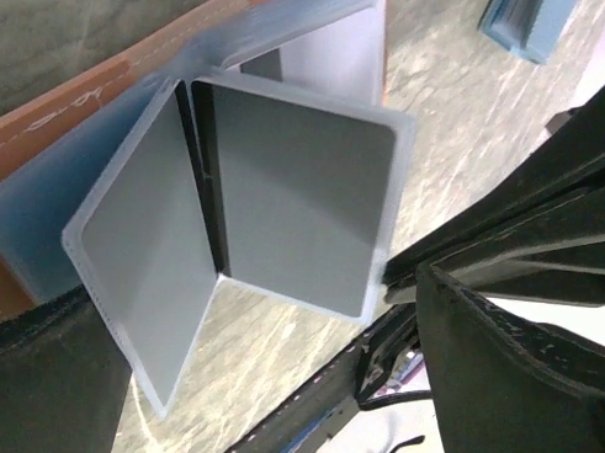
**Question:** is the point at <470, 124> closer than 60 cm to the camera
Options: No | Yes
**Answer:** Yes

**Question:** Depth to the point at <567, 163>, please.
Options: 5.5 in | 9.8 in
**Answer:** 5.5 in

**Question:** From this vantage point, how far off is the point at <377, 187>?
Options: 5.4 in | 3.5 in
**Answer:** 5.4 in

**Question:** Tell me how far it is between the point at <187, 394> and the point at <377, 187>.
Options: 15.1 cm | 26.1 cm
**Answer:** 15.1 cm

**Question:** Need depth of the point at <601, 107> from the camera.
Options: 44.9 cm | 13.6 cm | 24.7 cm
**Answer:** 13.6 cm

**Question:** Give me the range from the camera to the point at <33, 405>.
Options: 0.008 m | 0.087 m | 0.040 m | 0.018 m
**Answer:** 0.087 m

